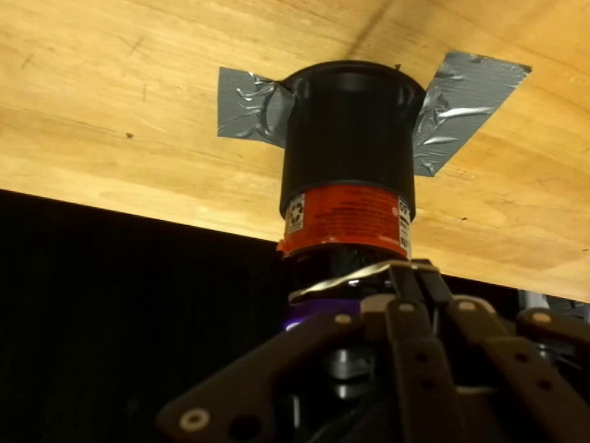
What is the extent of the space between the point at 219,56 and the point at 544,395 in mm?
226

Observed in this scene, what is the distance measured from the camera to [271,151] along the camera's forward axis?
0.337 meters

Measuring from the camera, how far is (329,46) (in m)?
0.235

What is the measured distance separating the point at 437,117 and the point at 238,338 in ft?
1.788

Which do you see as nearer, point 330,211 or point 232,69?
point 330,211

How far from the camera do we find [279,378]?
97 millimetres

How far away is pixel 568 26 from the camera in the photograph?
0.209m

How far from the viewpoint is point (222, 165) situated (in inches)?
14.31

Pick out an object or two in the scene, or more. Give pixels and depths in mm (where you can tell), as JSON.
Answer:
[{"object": "cup", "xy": [349, 135], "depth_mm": 240}, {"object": "rubber band", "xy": [345, 279]}]

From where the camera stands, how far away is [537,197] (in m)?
0.370

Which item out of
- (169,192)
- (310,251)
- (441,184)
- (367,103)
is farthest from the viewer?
(169,192)

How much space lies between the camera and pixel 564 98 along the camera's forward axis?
0.841ft

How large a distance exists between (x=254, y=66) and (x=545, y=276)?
50.8 cm

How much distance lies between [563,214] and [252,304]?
50.0 cm

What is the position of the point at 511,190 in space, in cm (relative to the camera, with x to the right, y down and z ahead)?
(18.0, -2.6, 36.3)

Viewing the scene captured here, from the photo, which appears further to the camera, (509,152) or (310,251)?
(509,152)

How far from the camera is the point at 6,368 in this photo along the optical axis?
63.6cm

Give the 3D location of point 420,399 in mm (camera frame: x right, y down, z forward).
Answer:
(23, 33, 81)
